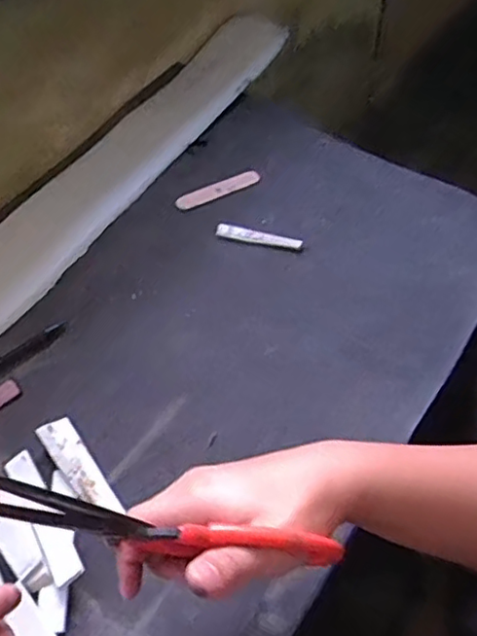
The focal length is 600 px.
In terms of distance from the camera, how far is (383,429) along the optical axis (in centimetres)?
46.5

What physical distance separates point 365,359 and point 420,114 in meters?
1.05

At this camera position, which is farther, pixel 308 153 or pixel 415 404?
pixel 308 153

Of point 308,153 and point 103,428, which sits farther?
point 308,153

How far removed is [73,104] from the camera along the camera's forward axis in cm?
62.4

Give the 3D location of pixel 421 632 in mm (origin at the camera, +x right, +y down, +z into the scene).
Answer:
(168, 290, 579)

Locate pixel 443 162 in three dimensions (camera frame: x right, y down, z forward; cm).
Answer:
(50.6, -38.5, 148.7)

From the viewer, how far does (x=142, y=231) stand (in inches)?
22.62

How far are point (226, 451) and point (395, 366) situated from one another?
0.15 metres

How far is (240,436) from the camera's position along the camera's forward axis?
46.6cm

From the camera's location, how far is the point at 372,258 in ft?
1.81

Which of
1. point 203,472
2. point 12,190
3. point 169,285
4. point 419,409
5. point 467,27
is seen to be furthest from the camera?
point 467,27

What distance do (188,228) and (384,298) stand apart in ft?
0.64

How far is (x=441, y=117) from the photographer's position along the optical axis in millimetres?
1376

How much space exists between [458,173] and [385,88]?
278 mm

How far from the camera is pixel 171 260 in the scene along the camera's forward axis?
0.56 m

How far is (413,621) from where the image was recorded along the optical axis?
0.59 m

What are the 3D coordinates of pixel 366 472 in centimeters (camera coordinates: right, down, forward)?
(7.1, 8.6, 34.3)

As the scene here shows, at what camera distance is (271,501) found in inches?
12.45

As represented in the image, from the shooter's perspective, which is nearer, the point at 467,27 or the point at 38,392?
the point at 38,392

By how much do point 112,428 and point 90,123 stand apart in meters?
0.36

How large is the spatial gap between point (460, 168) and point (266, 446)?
1204 millimetres

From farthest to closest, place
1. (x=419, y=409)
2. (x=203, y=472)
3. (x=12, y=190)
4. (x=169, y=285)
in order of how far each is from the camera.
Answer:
(x=12, y=190) → (x=169, y=285) → (x=419, y=409) → (x=203, y=472)
